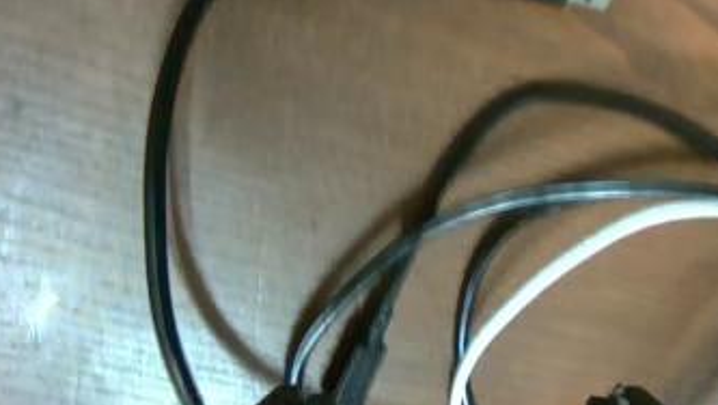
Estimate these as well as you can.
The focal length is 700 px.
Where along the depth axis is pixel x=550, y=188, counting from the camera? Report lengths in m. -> Somewhere near 0.191 metres.
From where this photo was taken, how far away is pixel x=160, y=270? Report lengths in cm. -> 17.8 centimetres from the camera.
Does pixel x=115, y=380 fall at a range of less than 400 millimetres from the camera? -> yes
